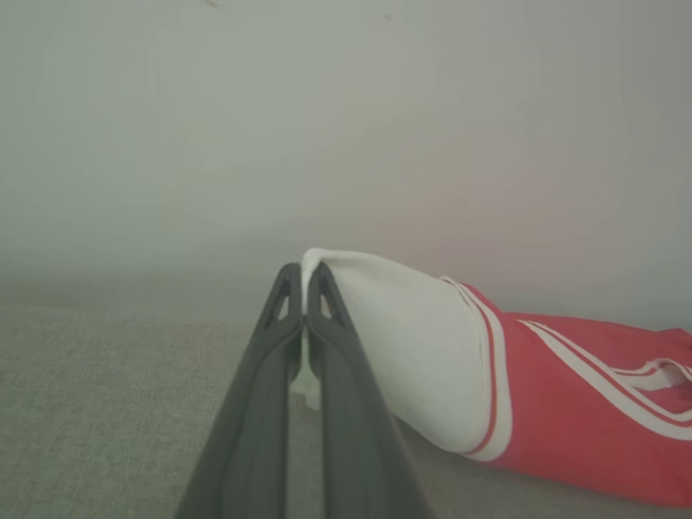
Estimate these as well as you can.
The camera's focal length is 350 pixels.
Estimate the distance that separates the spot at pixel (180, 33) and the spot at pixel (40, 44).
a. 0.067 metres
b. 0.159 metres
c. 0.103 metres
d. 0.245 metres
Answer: c.
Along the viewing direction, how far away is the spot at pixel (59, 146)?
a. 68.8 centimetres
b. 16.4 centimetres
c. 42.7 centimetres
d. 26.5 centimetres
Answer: d.
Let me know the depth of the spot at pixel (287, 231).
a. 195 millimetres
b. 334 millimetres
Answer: b.
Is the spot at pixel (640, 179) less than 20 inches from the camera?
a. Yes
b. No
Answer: a.
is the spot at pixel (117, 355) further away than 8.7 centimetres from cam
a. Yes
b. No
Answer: a.
